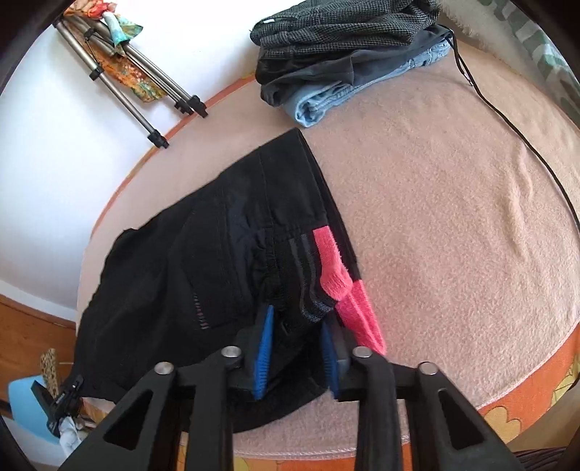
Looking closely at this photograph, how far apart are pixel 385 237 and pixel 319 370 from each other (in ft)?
0.289

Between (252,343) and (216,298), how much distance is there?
0.069 meters

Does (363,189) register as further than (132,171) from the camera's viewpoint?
No

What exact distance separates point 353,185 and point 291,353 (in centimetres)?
12.0

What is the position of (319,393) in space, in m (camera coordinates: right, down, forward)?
(0.014, 0.076, 0.105)

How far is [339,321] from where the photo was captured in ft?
0.321

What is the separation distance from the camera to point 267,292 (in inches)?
5.02

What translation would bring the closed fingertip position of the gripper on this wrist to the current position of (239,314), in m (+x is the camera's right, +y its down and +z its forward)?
(-0.034, 0.000, 0.002)

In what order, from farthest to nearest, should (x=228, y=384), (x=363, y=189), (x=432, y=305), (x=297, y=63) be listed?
(x=297, y=63)
(x=363, y=189)
(x=432, y=305)
(x=228, y=384)

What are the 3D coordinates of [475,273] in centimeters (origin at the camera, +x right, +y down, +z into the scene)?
(10.5, 1.1, 9.9)

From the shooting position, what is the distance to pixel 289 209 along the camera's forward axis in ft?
0.487

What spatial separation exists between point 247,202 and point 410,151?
0.132 meters

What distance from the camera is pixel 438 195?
0.124 meters

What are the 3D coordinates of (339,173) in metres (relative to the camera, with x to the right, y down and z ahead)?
(0.036, -0.062, 0.165)

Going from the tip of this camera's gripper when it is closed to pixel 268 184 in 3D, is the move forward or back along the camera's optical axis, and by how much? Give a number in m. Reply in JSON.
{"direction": "forward", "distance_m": 0.037}

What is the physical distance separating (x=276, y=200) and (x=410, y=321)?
116mm

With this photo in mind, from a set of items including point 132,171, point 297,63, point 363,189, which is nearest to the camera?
point 363,189

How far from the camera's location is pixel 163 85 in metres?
0.322

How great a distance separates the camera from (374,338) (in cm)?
9.5

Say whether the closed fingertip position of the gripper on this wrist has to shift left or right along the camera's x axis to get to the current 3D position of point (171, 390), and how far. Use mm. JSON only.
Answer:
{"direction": "left", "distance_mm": 41}

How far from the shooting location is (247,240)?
14.9cm

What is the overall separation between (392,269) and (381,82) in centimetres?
21.0

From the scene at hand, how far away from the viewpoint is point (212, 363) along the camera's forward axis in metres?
0.066

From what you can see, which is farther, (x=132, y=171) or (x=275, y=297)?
(x=132, y=171)

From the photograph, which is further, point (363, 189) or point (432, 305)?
point (363, 189)

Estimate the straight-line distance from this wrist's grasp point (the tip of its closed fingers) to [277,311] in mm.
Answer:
15

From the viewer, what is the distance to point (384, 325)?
11.1 centimetres
